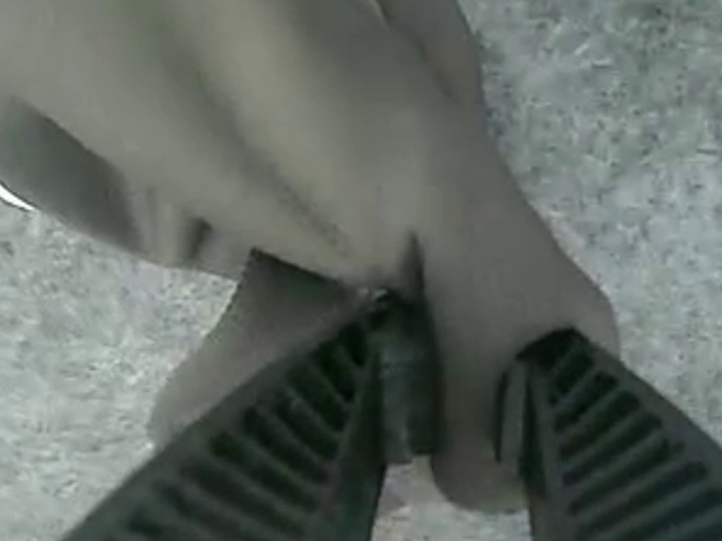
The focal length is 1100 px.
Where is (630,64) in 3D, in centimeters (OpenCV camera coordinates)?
(5.5, -4.2, 22.1)

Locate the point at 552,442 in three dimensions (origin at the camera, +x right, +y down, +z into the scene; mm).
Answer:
(18, 17, 107)

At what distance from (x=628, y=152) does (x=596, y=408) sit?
0.128 metres

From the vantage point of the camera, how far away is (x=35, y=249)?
0.242m

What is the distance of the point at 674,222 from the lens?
234 mm

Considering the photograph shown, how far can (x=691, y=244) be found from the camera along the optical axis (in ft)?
0.774

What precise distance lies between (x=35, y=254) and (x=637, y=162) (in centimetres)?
12.7

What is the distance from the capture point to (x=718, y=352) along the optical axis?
24.6cm

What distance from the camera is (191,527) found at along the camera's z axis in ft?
0.317

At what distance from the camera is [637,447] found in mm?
105

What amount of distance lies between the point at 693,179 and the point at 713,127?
0.012 m

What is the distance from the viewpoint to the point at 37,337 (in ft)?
0.819

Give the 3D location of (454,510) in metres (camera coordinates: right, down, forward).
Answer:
(0.022, 0.056, 0.265)

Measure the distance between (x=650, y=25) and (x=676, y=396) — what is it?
88mm

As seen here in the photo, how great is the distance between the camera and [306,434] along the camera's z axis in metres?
0.112

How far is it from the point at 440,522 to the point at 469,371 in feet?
0.458

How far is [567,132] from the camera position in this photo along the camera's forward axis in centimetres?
22.7

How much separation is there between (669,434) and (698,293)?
0.142 metres
